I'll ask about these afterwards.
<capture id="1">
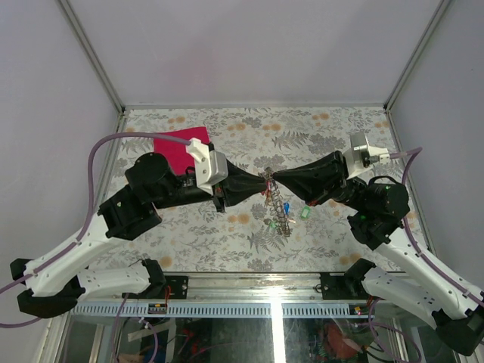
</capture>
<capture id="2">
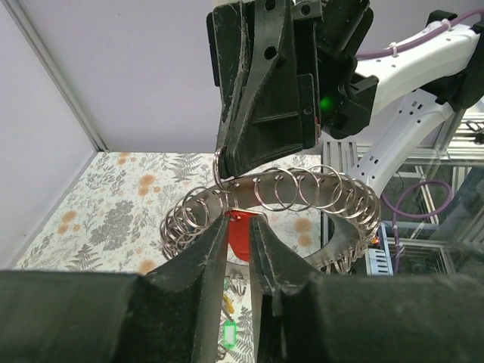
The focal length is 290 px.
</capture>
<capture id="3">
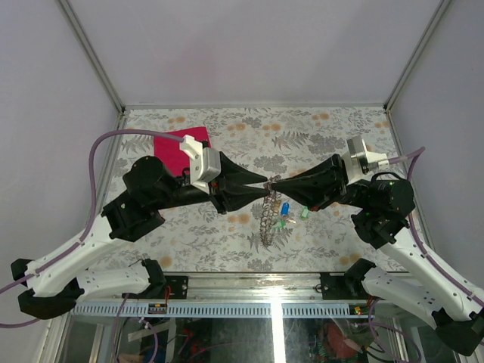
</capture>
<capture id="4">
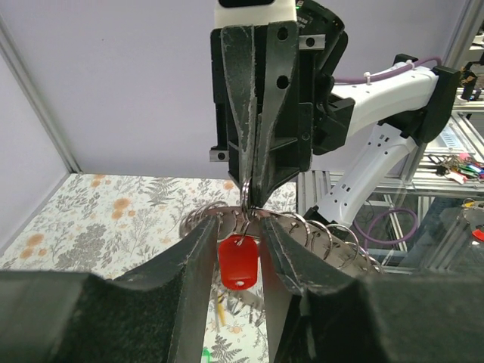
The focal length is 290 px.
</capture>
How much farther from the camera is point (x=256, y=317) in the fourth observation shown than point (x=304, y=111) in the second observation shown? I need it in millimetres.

360 mm

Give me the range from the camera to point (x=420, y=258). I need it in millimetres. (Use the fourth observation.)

1032 mm

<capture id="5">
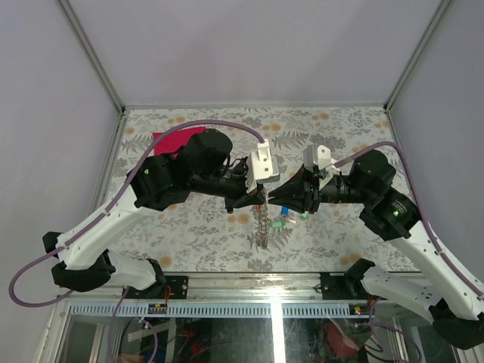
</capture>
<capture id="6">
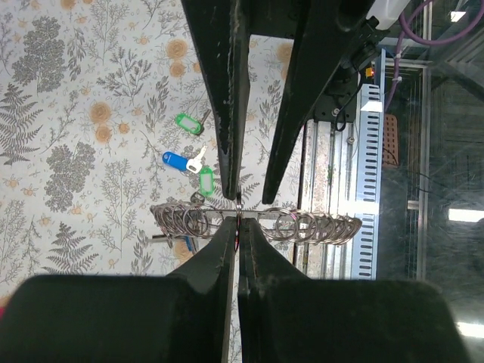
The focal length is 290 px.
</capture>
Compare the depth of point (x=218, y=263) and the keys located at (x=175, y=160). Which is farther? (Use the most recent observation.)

the keys located at (x=175, y=160)

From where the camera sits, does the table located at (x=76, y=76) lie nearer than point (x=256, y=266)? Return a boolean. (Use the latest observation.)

false

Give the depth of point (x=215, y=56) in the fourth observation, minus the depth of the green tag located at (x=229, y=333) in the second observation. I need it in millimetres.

-319 mm

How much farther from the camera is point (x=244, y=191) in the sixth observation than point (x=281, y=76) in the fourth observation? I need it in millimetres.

322 mm

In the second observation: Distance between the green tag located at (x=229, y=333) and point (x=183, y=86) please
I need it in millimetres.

607 mm

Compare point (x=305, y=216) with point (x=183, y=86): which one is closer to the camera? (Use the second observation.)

point (x=305, y=216)

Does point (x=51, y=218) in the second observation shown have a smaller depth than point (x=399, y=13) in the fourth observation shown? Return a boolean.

false

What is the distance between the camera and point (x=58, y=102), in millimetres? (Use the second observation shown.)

834 mm

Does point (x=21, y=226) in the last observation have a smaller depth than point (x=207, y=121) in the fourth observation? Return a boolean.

true

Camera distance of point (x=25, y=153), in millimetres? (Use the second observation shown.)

743 mm

